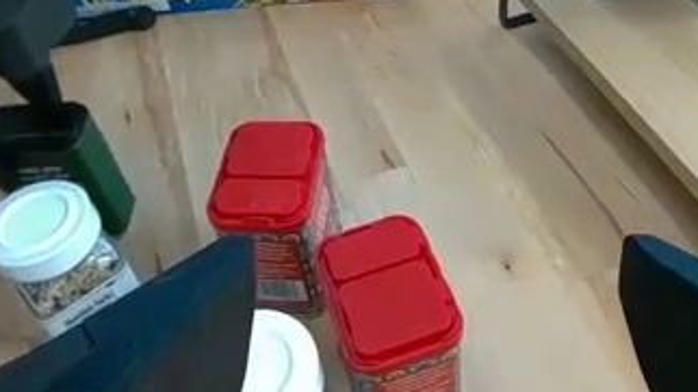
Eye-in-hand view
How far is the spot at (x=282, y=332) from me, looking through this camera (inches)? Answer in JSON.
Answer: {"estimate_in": 9.6}
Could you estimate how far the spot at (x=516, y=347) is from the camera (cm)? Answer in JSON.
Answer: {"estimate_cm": 34.6}
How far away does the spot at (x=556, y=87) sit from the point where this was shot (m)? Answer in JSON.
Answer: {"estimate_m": 0.461}
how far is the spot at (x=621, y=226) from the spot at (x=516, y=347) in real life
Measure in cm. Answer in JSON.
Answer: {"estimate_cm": 9.6}
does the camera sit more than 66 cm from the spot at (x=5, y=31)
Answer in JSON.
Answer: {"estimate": false}
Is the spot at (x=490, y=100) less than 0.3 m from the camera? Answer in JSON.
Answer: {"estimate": false}
